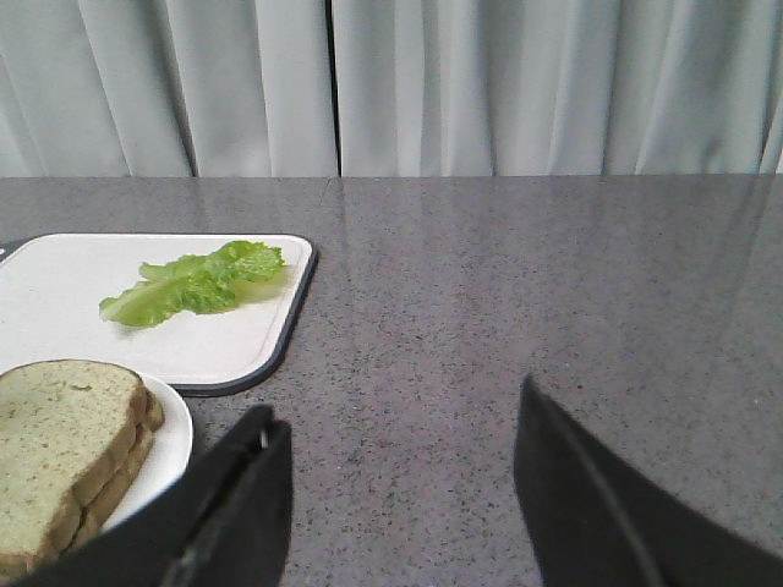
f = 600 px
<question>Ignoring left-right and up-down, how far ahead of the fingers along the approach axis is the bread at (80, 421), in centimeters? Answer in JSON.</question>
<answer>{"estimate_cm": 19.9}</answer>
<question>Which one is closer to the fingertips here, the plate at (164, 465) or the lettuce? Answer in JSON.</question>
<answer>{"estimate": "plate"}</answer>
<question>How far must I translate sideways so my jaws align with the bread at (80, 421), in centimeters? Answer in JSON. Use signs: + is right.</question>
<answer>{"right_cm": -18.1}</answer>
